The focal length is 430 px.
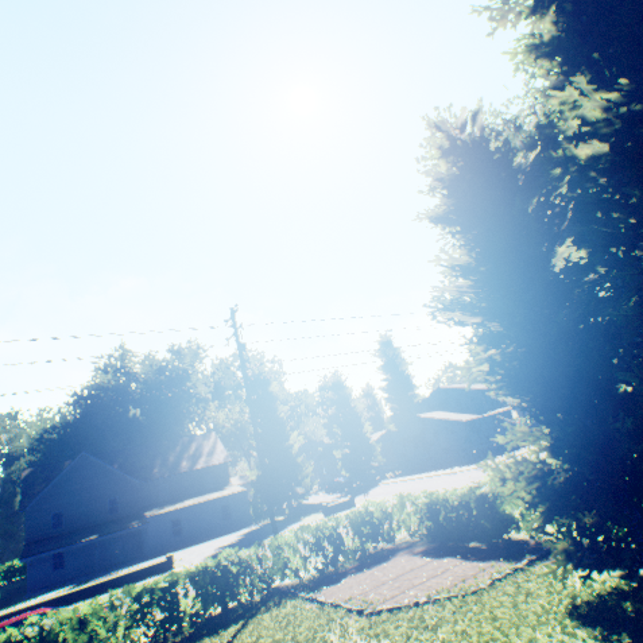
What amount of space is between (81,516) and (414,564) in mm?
41000

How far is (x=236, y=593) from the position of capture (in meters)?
15.5

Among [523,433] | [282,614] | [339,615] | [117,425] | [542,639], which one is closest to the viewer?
[542,639]

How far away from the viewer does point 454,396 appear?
6600 cm

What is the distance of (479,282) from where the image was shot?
445 inches

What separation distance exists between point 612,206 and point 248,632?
14343 millimetres

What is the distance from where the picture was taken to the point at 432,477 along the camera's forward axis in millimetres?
44014

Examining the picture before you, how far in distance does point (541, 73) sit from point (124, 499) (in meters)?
51.1

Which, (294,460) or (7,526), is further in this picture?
(7,526)

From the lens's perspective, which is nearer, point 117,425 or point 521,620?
point 521,620

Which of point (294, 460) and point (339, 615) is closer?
point (339, 615)

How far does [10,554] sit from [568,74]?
99730 mm

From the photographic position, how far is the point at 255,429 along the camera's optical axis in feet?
64.9

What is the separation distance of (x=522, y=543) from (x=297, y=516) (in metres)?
30.5

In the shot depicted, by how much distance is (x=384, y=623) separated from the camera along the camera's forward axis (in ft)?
36.2

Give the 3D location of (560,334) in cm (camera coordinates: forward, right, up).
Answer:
(1035, 560, -28)

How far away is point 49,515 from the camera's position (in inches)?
1692

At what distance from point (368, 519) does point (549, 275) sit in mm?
13353

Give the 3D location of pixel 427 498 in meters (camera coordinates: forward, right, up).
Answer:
(17.74, 4.18, -6.92)

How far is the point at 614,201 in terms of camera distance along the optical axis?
28.6 ft

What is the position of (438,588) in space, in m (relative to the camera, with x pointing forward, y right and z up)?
(12.60, 3.22, -7.33)

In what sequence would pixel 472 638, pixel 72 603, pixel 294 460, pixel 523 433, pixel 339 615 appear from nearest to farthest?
1. pixel 472 638
2. pixel 523 433
3. pixel 339 615
4. pixel 72 603
5. pixel 294 460

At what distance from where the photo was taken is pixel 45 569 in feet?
136
